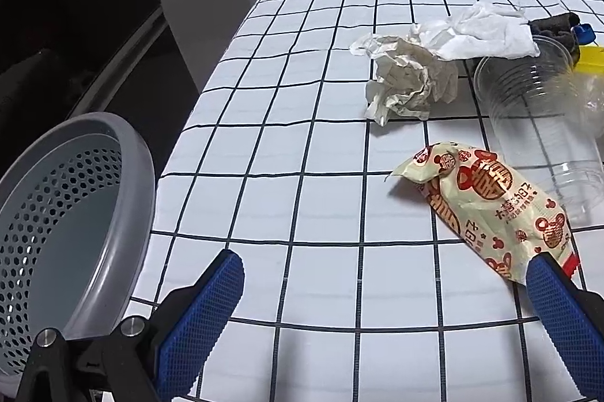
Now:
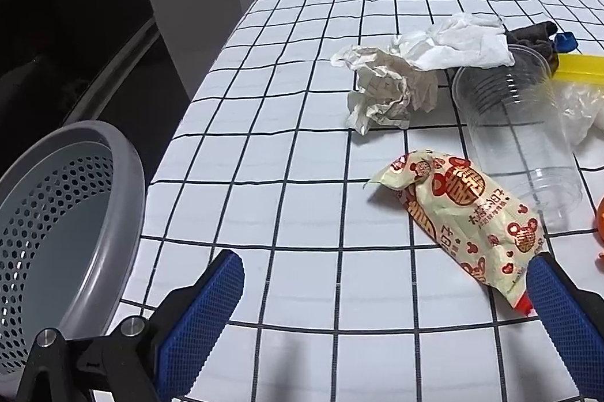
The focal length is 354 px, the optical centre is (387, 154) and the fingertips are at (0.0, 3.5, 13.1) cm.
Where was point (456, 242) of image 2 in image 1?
[481, 237]
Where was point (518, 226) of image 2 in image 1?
[546, 221]
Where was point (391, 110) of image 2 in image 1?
[411, 100]
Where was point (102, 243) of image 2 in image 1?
[112, 238]
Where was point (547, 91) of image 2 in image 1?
[569, 83]
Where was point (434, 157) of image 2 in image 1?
[459, 150]
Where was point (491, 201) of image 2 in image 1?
[519, 196]
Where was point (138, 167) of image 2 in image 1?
[147, 159]
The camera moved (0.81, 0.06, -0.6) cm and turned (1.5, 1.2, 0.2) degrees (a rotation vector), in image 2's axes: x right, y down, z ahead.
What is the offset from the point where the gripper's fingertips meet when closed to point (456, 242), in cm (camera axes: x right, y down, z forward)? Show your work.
Same point in image 1: (481, 237)
Lens distortion: too large to triangulate
Depth ≈ 17.2 cm
Right of the camera ≈ 3.5 cm
Down from the camera ≈ 4.4 cm
From the fingertips = (right, down, depth) - fingertips = (3.5, 4.4, 17.2) - (0.0, 3.5, 13.1) = (3.5, 0.9, 4.1) cm
Would closing now pinch that exact spot? no
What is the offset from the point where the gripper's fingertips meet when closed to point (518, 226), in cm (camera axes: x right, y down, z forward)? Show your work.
Same point in image 1: (546, 221)
Lens distortion: too large to triangulate
Depth ≈ 14.9 cm
Right of the camera ≈ 5.9 cm
Down from the camera ≈ 3.2 cm
From the fingertips = (right, down, depth) - fingertips = (5.9, 3.2, 14.9) - (0.0, 3.5, 13.1) = (5.9, -0.3, 1.8) cm
Would closing now pinch that exact spot? no
